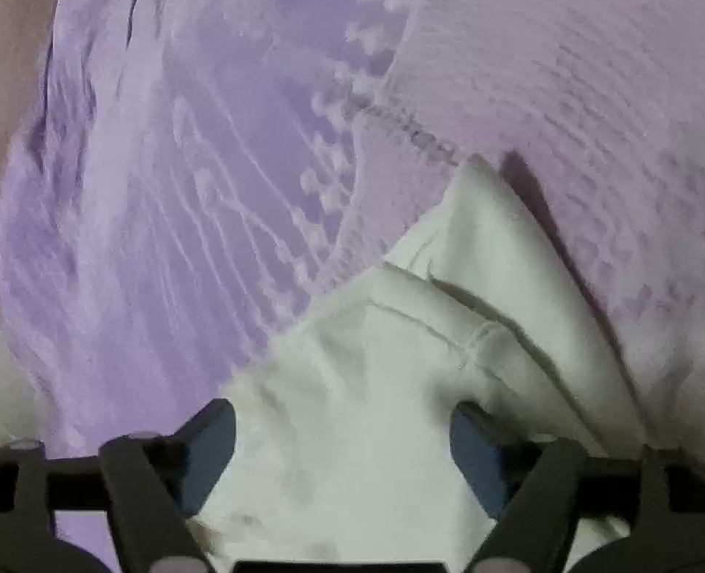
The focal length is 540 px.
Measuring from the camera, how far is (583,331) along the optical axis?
0.137 m

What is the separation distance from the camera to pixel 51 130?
1.198 m

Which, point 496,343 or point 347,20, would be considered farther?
point 347,20

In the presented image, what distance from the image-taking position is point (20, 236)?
1.261 metres

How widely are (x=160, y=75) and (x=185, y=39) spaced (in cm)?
8.1

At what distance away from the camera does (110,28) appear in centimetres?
100.8

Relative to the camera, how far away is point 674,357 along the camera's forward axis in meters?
0.119

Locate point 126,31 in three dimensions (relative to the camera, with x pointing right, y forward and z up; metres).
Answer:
(-0.445, 0.932, 0.508)

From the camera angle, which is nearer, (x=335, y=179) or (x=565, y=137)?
(x=565, y=137)

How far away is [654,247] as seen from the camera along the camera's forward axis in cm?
13.0

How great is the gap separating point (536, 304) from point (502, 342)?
0.015 meters

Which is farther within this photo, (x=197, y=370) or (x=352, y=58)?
(x=197, y=370)

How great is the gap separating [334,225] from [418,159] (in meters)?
0.063

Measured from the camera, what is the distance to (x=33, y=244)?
125.2 cm

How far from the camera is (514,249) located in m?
0.145

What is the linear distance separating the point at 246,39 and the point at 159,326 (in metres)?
0.275

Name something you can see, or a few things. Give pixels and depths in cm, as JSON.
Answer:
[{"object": "bedspread", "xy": [265, 71], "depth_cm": 34.8}]

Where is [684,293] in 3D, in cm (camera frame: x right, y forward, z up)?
(8.5, 12.2, -0.1)
